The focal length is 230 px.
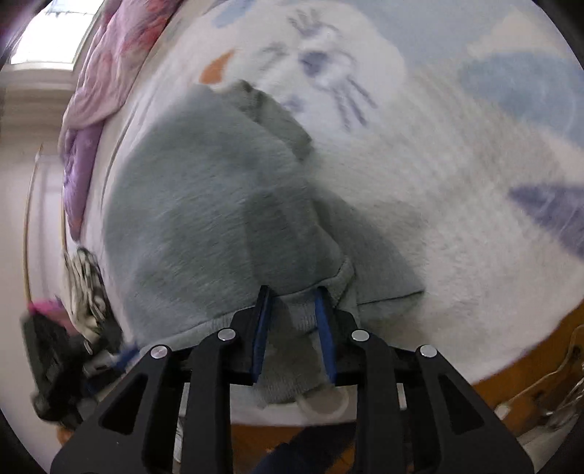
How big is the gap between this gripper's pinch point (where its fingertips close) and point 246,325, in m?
0.041

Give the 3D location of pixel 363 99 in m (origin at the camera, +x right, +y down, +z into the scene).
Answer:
(0.056, -0.108, 0.144)

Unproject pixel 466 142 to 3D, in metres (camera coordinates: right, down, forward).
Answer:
(0.124, -0.068, 0.113)

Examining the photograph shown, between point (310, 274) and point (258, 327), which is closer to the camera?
point (258, 327)

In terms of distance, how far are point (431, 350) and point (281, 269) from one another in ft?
0.292

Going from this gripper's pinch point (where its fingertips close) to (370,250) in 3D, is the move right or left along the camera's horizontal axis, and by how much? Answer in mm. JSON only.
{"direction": "right", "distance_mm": 50}

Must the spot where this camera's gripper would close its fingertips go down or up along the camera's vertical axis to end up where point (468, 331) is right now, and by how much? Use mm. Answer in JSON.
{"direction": "down", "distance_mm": 36}

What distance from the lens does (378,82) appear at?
0.441 feet

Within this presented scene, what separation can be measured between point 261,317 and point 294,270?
3.6 centimetres

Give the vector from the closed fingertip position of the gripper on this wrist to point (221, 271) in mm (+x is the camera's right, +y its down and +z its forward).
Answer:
(-44, -16, 4)

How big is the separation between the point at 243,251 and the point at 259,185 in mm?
40

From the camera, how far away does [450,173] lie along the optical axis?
0.124m

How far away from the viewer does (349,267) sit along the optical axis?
0.429 ft

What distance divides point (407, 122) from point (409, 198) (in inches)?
2.25

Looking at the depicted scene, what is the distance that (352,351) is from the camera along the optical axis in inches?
3.01

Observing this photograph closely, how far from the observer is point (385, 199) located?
151mm

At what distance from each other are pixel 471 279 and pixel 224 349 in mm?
163

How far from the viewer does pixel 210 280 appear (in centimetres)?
13.4

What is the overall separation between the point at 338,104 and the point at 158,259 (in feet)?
0.597

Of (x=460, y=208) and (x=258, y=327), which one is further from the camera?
(x=460, y=208)

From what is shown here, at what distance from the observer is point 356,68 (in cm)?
14.0

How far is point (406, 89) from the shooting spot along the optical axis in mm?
126

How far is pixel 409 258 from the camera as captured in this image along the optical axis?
14.2cm

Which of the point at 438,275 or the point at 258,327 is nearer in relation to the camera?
the point at 258,327

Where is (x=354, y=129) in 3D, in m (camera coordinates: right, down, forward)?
(0.049, -0.083, 0.154)
